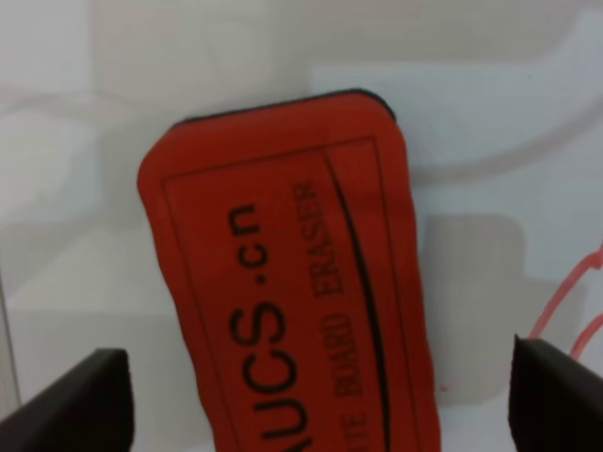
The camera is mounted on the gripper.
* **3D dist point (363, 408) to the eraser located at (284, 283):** 3.9 centimetres.
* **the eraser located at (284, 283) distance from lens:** 12.2 centimetres.
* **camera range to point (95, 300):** 15.0 centimetres.
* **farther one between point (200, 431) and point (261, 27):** Point (200, 431).
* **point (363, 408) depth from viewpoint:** 13.6 centimetres.
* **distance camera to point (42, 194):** 13.9 centimetres.
